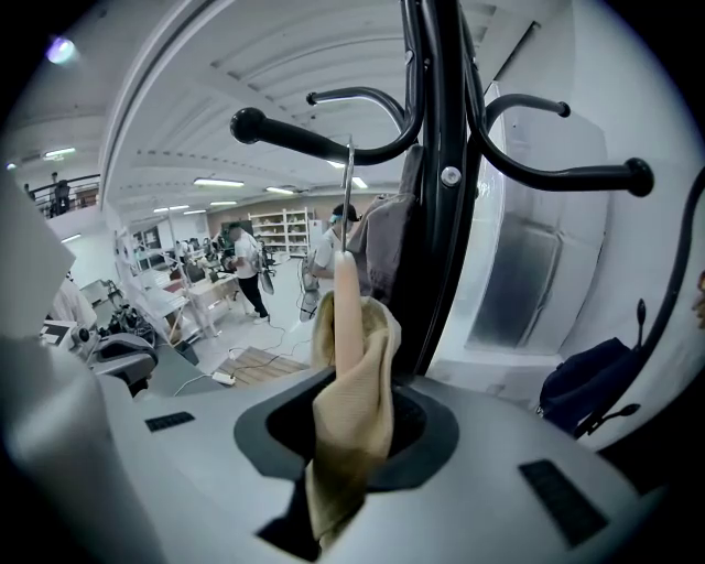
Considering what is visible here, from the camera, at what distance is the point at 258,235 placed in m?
4.889

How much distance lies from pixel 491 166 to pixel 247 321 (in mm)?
3308

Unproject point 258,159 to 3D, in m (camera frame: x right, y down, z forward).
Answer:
(-1.843, -2.419, 2.532)

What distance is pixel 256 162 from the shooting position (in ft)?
8.777

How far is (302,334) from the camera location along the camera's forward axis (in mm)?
2386

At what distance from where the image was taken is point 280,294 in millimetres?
3552

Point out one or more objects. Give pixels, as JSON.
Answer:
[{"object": "wooden hanger", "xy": [345, 314]}, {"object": "collar cloth", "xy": [357, 407]}]

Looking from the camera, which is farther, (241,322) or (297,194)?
(297,194)

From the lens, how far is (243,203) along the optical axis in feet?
14.848

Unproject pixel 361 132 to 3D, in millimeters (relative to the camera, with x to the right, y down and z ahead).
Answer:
(126, -2162, 1901)

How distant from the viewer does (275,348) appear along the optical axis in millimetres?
2060

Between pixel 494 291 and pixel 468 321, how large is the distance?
0.111 metres

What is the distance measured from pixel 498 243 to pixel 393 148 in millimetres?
348

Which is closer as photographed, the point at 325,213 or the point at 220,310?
the point at 220,310

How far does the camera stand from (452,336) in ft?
1.441

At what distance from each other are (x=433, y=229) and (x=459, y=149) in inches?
2.16

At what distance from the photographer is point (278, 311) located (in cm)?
294.4

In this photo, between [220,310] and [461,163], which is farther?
[220,310]
